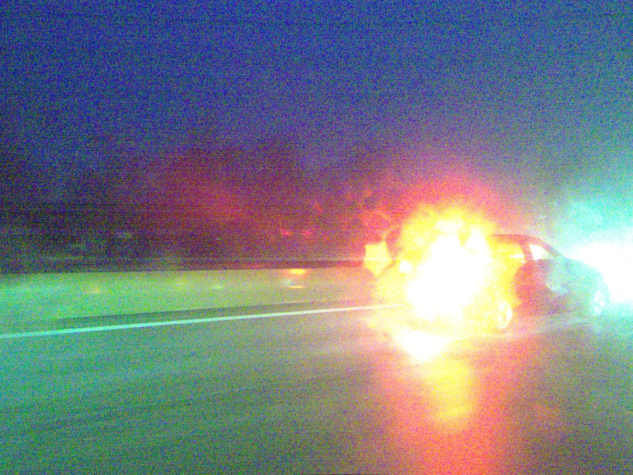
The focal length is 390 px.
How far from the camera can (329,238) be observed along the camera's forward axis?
5.65 metres

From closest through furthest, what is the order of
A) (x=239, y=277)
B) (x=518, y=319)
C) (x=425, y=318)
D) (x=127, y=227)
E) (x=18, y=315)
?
(x=425, y=318)
(x=518, y=319)
(x=18, y=315)
(x=239, y=277)
(x=127, y=227)

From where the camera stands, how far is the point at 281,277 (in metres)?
9.34

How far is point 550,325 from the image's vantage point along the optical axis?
6.60 metres

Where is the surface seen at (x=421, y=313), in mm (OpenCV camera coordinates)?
(1527, 1061, 5535)

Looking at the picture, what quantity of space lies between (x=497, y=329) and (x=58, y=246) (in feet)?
87.8

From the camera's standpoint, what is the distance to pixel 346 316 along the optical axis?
5.05 m

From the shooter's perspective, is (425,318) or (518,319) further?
(518,319)

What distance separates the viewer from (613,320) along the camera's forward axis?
7.02 metres

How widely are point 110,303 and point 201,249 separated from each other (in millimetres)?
23037

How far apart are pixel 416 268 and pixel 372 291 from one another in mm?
801

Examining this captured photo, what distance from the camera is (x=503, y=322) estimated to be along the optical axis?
21.9 ft

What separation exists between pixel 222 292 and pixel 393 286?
460 cm

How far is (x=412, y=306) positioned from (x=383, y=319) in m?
0.47

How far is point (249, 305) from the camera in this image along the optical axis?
887cm

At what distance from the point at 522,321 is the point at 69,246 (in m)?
26.9

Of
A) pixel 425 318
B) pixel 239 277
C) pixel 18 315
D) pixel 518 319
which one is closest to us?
pixel 425 318

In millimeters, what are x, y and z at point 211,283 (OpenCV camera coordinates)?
(-2275, 967, 8652)

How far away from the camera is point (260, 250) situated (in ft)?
103

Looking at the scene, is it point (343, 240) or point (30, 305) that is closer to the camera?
point (343, 240)

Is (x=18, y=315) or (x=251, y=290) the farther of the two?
(x=251, y=290)

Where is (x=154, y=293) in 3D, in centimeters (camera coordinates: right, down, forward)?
(-327, 109, 816)

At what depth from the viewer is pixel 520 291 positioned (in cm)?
642
